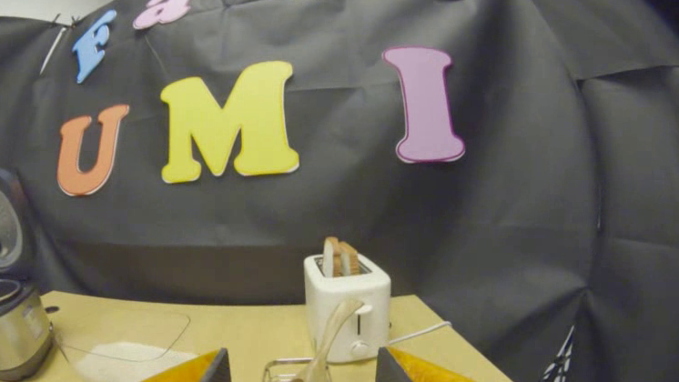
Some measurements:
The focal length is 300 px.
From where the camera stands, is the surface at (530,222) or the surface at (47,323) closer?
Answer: surface at (47,323)
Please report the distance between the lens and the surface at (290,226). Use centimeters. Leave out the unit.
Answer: 61.9
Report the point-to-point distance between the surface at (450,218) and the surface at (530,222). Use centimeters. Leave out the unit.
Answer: 20.1
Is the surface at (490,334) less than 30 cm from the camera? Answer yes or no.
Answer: no
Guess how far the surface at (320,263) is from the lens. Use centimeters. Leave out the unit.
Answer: 54.9
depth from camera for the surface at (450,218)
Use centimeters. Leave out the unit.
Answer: 62.7
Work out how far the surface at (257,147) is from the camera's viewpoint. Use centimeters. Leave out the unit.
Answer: 62.5
